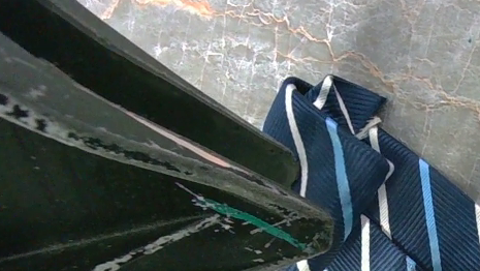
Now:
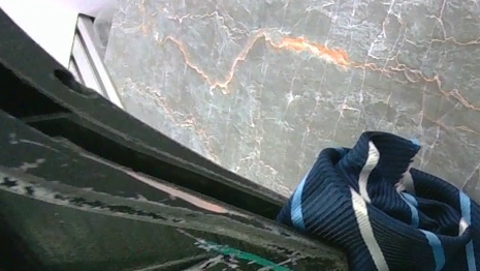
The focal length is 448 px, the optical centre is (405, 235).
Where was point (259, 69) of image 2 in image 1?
[126, 26]
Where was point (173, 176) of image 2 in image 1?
moved
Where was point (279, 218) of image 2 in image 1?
moved
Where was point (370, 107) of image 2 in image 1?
[231, 50]
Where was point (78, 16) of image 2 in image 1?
out of view
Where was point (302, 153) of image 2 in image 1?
hidden
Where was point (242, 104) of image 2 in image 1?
hidden
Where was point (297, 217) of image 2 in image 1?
moved
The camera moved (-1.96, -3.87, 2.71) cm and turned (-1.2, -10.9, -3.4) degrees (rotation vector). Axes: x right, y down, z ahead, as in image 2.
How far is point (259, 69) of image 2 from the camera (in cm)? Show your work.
Same point in image 1: (126, 26)
Lens distortion: small
Corrected for the turn = (126, 26) rotated by (1.2, 10.9, 3.4) degrees = (242, 21)
Parallax in y = 21 - 69 = -48 px
Pixels from centre = 21 - 235 = -214 px
Depth = (focal length * move down - pixels from centre * move ahead) / parallax = (448 * (-3.87) - (-214) * 2.71) / (-48) = (-1733.76 - (-579.94)) / (-48) = -1153.82 / (-48) = 24.0 cm
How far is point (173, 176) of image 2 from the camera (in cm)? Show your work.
Same point in image 1: it moved, so can't triangulate
Depth ~ 11.3 cm
